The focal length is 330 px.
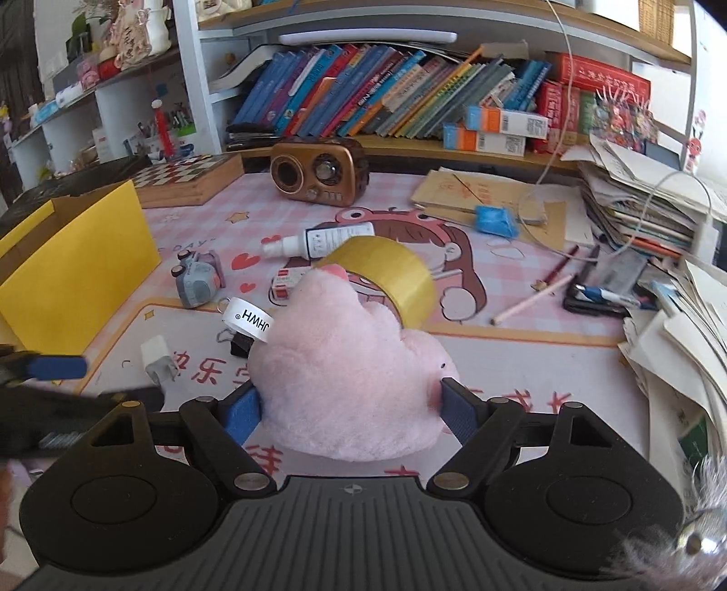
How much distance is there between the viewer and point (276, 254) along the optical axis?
351 mm

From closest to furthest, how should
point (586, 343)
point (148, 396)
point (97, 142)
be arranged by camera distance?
point (148, 396) < point (586, 343) < point (97, 142)

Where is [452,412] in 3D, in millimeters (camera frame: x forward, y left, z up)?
(115, -37, -40)

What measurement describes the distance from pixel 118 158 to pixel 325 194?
2.190ft

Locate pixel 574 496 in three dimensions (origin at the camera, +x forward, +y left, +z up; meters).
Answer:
(0.045, -0.041, -0.036)

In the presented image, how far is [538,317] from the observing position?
27.1cm

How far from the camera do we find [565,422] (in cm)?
7.2

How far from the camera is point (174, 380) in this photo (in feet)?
0.813

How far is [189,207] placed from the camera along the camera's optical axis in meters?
0.519

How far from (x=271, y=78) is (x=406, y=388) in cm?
67.5

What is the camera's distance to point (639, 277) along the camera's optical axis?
0.283 meters

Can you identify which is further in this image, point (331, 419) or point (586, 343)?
point (586, 343)

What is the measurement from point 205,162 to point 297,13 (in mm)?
346

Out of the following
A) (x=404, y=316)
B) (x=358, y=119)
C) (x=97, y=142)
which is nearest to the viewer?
(x=404, y=316)

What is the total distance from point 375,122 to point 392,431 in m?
0.611

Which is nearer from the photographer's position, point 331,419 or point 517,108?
point 331,419

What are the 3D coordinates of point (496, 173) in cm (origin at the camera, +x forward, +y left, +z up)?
(51.7, -25.3, 22.1)

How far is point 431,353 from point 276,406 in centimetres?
6.4

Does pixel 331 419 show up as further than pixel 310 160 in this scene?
No

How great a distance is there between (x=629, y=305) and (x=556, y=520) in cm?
32.3

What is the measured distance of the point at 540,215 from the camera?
39.2cm

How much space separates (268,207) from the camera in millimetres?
476

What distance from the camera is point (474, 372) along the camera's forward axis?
23.6cm
